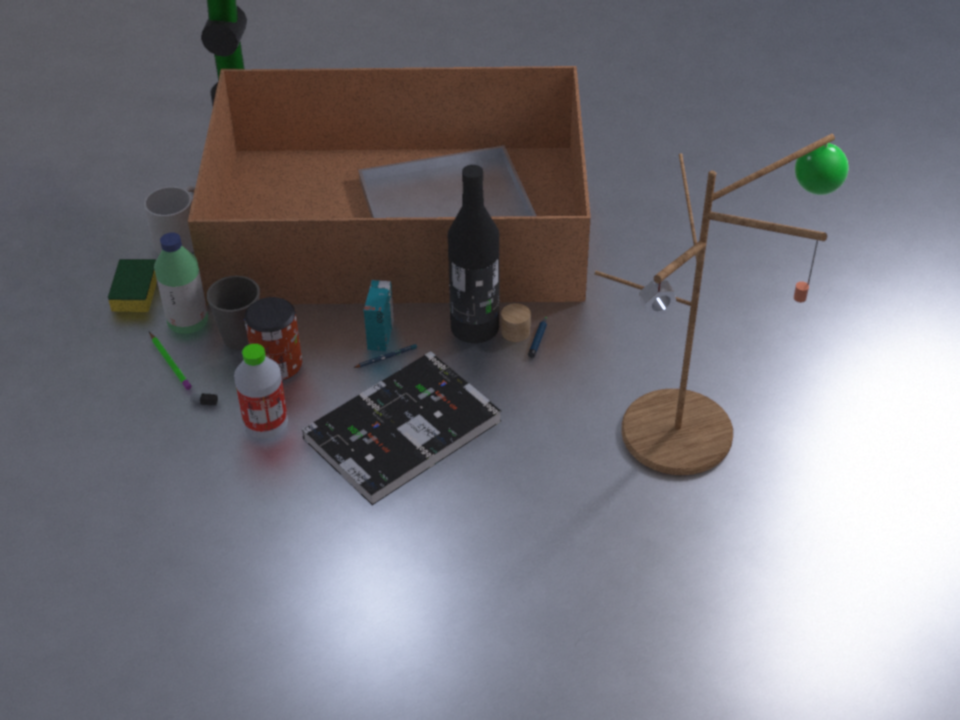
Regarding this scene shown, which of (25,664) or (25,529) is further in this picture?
(25,529)

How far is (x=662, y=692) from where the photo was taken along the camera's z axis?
5.665ft

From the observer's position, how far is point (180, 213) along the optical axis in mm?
2247

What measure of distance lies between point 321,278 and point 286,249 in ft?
0.25

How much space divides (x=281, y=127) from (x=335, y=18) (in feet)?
1.46

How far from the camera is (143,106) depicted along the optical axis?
2600 millimetres

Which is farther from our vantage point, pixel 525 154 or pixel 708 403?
pixel 525 154

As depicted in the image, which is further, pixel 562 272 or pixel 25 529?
pixel 562 272

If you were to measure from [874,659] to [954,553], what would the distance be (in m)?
0.21

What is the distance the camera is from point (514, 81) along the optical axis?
2.40 metres

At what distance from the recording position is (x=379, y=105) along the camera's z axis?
95.64 inches

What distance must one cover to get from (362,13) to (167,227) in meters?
0.79

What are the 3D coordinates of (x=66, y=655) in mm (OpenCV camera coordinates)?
(-519, 371, 1771)

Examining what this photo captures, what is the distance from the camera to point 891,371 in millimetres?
2107

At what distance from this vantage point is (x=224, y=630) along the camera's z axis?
5.890 ft

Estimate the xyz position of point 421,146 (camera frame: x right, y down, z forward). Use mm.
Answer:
(-103, -377, 2492)

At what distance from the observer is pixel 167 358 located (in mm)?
2126
